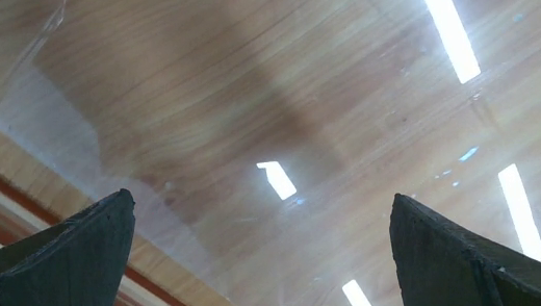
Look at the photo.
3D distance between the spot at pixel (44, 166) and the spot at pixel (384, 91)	125 millimeters
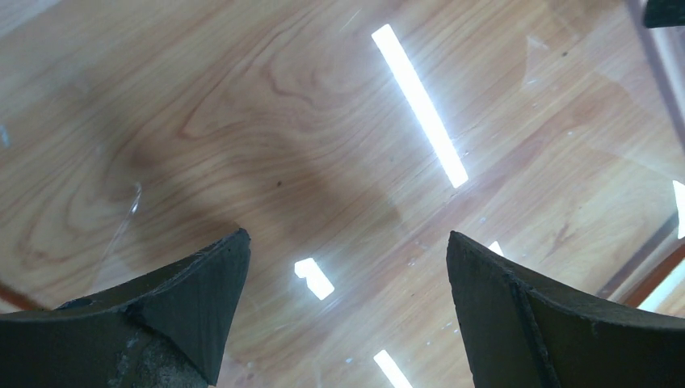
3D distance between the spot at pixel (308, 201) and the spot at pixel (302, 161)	19 millimeters
